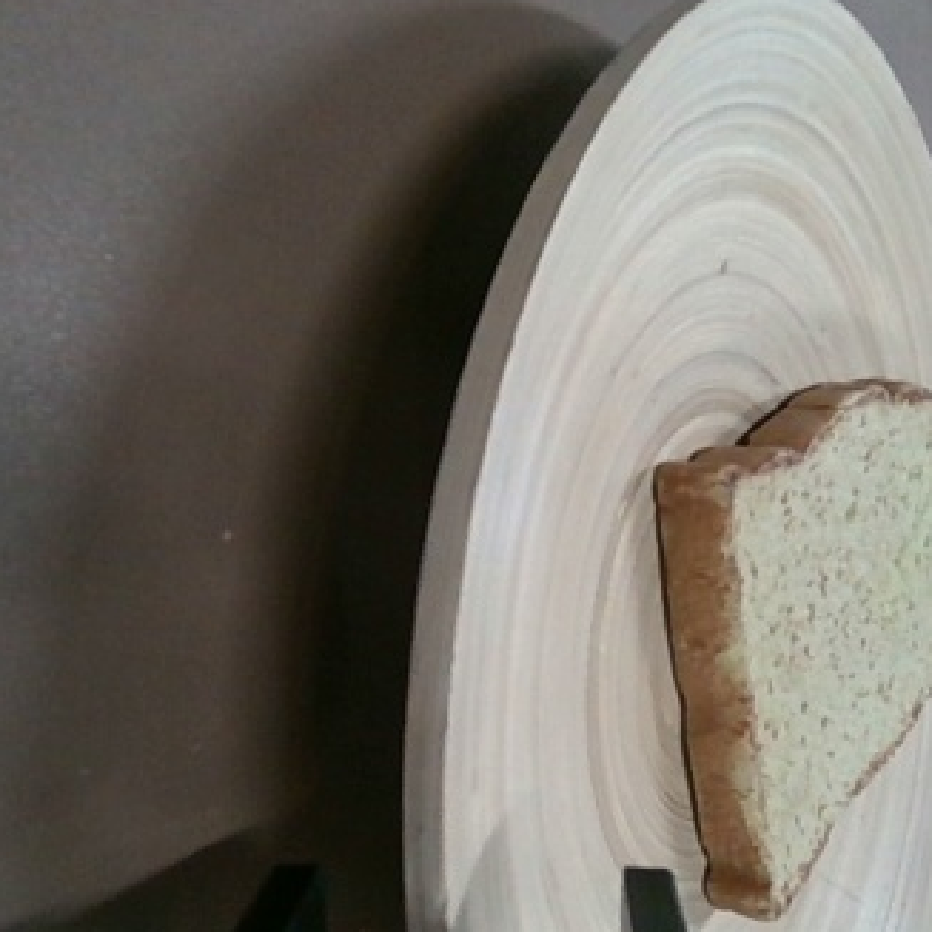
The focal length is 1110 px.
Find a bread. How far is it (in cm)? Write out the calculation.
Location: (810, 540)
Edge pixels: (797, 394), (843, 810)
Apparent span = √((843 − 797)² + (810 − 394)²) = 419 px
Actual span ≈ 11.4 cm
Depth = focal length × actual span / apparent span = 1110 × 11.4 / 419 = 30.2 cm
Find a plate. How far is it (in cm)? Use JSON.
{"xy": [731, 240], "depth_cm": 25.0}
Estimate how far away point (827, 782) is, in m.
0.294
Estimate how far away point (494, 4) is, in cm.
21.3
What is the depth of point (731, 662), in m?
0.253
